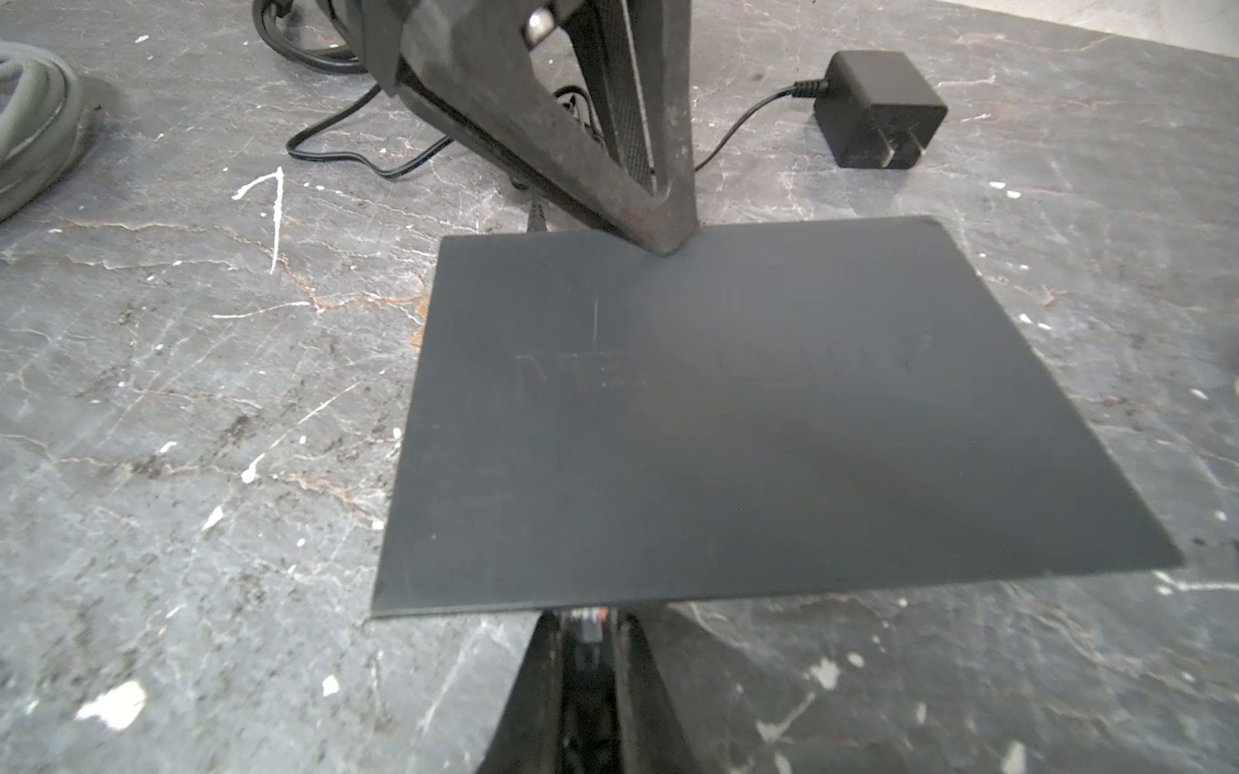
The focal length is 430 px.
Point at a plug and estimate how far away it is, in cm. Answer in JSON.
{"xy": [879, 111], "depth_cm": 17.9}
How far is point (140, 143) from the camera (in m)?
0.21
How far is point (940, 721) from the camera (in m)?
0.09
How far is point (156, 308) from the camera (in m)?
0.16
